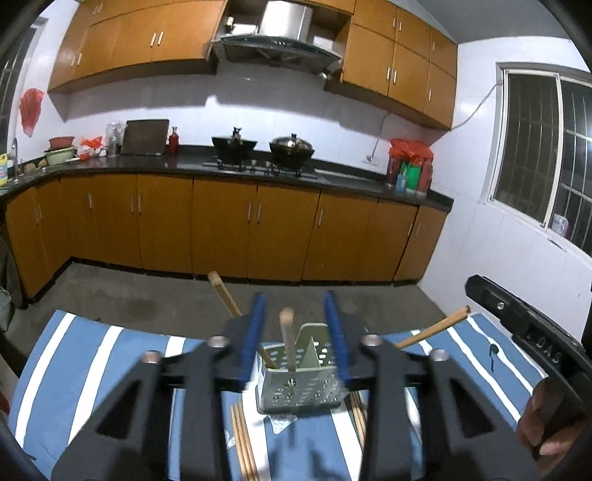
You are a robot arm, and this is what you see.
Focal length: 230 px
> From this vantage point, how far off is the spot at (x=453, y=298)? Use metres.
It's about 1.49 meters away.
> What's the camera's distance to the spot at (x=192, y=177)? Use metres.
1.17 meters or so.
> Which is farther out, the spot at (x=414, y=171) or the spot at (x=349, y=217)?
The spot at (x=414, y=171) is the more distant one.
> In this image, is the spot at (x=469, y=261) over 0.58 meters away from the camera?
Yes.
> Estimate depth: the spot at (x=281, y=155). Use metres.
1.44 meters from the camera.
> Depth to the spot at (x=325, y=93), please. Use metres.
1.59 meters from the camera.
> Determine the distance from the spot at (x=349, y=217) to the spot at (x=469, y=261). Use metres.
Best guess: 1.03 meters.
